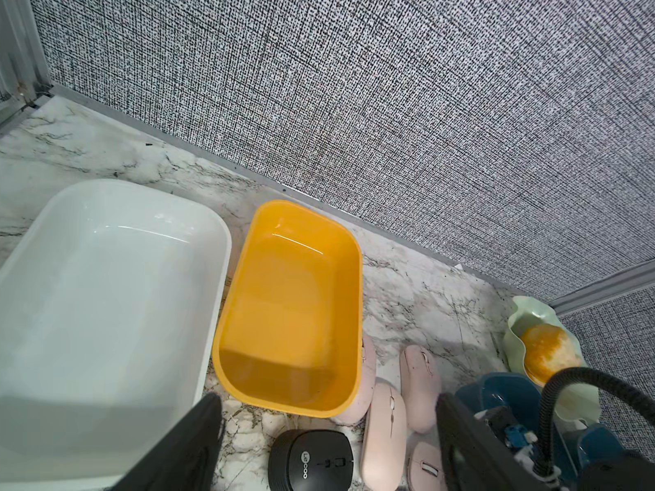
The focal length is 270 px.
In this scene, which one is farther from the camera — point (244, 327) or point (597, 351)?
point (597, 351)

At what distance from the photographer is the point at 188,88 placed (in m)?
0.401

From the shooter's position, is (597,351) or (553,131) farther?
(597,351)

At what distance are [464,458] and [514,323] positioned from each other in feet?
1.911

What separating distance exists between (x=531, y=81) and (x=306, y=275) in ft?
1.291

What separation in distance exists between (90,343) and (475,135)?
0.550m

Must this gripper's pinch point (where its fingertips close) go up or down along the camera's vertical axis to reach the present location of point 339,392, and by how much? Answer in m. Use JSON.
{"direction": "down", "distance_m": 0.103}

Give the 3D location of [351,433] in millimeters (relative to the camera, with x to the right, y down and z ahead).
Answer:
(28, 216, 332)

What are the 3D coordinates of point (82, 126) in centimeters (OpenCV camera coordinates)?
(-32.9, -14.9, 36.5)

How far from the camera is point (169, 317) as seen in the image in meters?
0.298

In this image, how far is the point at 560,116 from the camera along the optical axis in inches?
16.02

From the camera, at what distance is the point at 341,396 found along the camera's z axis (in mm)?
296

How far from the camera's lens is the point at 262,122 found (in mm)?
438

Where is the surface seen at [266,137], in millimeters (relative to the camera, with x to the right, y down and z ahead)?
(-100, -167, 453)

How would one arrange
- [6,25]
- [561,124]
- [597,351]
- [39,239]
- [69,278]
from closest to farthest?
[39,239] → [69,278] → [6,25] → [561,124] → [597,351]

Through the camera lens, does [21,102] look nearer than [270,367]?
No

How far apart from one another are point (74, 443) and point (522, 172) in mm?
660

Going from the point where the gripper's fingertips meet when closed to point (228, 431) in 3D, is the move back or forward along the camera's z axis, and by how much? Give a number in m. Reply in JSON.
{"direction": "forward", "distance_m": 0.179}

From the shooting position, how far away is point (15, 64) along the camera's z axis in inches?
13.68

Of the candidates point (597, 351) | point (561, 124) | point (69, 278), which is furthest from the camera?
point (597, 351)

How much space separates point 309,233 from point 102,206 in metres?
0.249

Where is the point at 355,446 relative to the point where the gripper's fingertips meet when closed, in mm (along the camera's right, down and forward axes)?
(34, 174, 233)

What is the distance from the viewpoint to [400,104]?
40.9 centimetres

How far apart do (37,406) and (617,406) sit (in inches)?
37.99

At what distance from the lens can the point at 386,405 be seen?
1.153 feet

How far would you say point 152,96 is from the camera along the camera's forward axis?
40.8cm

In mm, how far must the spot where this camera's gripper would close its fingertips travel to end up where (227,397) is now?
241
